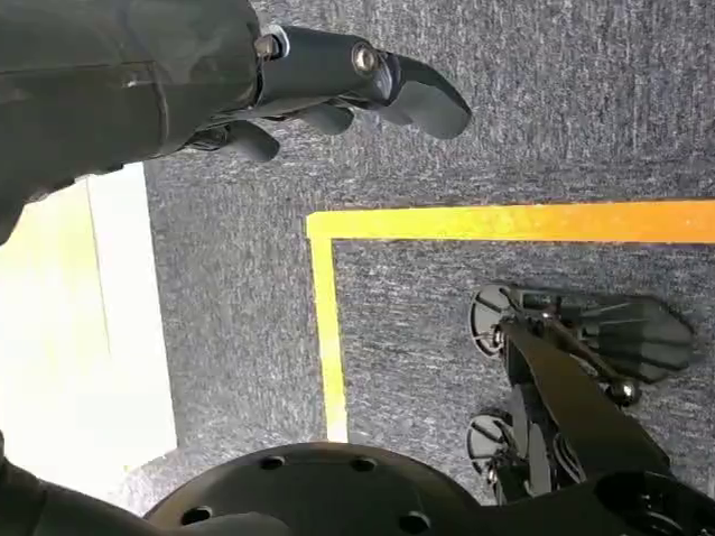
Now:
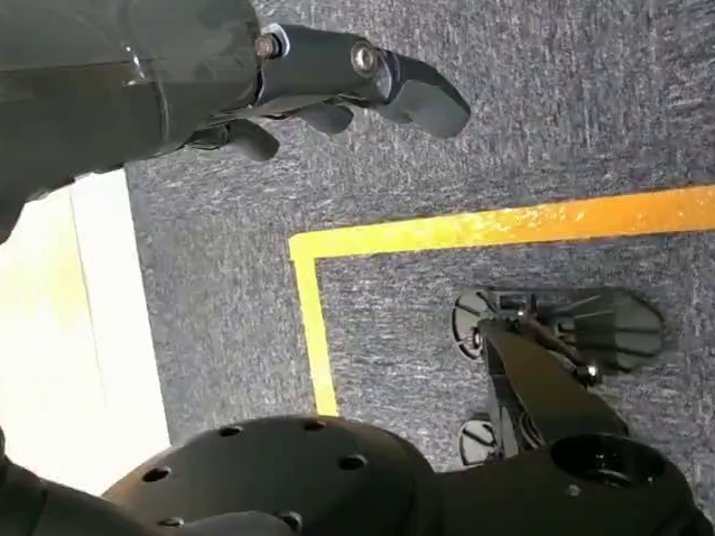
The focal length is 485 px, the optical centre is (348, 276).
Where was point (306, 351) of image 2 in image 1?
[316, 331]
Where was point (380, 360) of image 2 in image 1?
[392, 347]
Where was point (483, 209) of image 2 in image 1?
[513, 202]
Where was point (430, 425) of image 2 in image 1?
[438, 415]
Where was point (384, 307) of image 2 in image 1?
[401, 294]
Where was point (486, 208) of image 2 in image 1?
[517, 202]
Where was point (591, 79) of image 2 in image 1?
[645, 74]
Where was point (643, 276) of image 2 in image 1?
[677, 287]
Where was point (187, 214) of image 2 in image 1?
[202, 182]
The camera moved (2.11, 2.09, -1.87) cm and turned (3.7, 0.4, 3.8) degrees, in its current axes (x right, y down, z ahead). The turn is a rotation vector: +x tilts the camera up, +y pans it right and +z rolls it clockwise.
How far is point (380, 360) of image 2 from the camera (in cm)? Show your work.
Same point in image 1: (392, 347)
Lens distortion: small
Corrected for the turn = (392, 347) rotated by (-3.7, -0.4, -3.8) degrees = (395, 376)
Shift in y = 376 - 360 = 16 px
Pixels from centre = 376 - 276 = 100 px
Depth = (focal length · move down - pixels from centre · move ahead) / shift = (485 · 2.09 - 100 · (-1.87)) / 16 = (1013.65 - (-187)) / 16 = 1200.65 / 16 = 75.0 cm
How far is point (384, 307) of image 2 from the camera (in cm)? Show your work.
Same point in image 1: (401, 294)
Lens distortion: small
Corrected for the turn = (401, 294) rotated by (-3.7, -0.4, -3.8) degrees = (400, 322)
Shift in x = 400 - 384 = 16 px
Pixels from centre = 400 - 348 = 52 px
Depth = (focal length · move right - pixels from centre · move ahead) / shift = (485 · 2.11 - 52 · (-1.87)) / 16 = (1023.35 - (-97.24)) / 16 = 1120.59 / 16 = 70.0 cm
